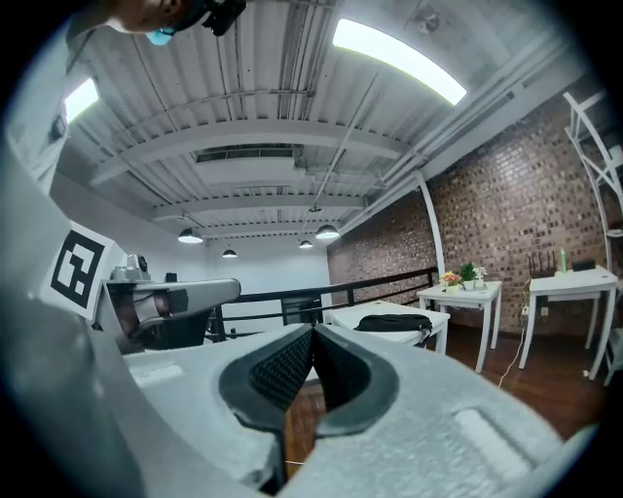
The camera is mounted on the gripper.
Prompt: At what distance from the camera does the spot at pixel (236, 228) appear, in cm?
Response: 479.7 centimetres

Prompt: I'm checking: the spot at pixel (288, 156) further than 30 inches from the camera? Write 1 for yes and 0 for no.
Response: 1

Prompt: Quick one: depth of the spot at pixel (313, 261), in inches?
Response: 246.4 inches

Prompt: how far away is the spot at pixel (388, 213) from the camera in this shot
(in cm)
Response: 303.4 centimetres

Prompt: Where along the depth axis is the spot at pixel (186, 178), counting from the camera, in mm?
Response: 2113 millimetres

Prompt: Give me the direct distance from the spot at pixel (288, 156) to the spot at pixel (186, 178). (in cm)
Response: 208.9 centimetres

